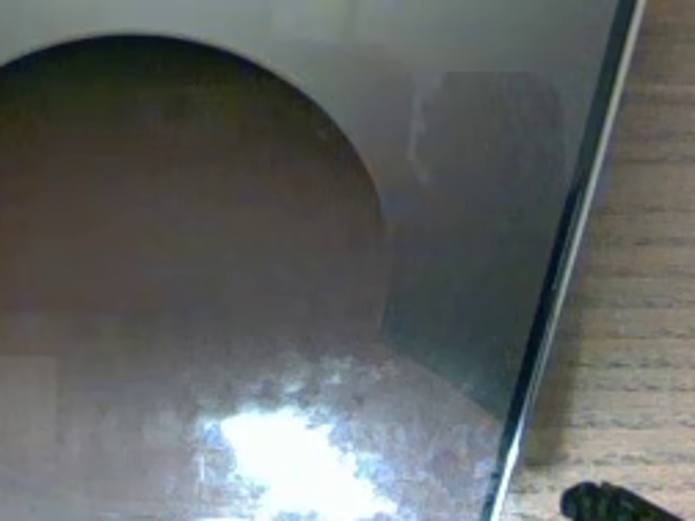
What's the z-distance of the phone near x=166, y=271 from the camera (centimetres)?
Approx. 8.5 cm.

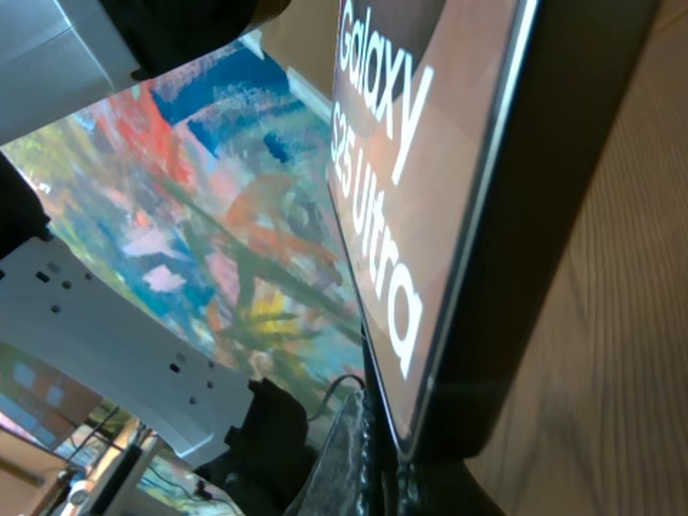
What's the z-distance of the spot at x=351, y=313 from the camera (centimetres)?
Approx. 117.9 cm.

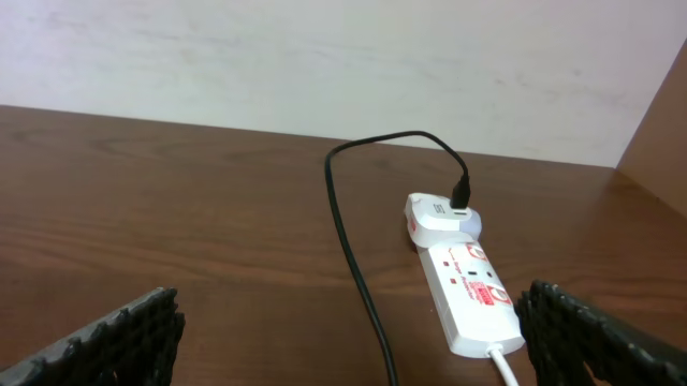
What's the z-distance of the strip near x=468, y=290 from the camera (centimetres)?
Approx. 30.8 cm.

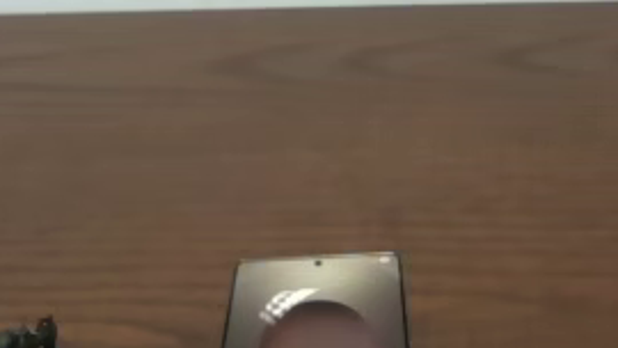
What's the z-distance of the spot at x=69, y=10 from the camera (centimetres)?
Approx. 61.7 cm.

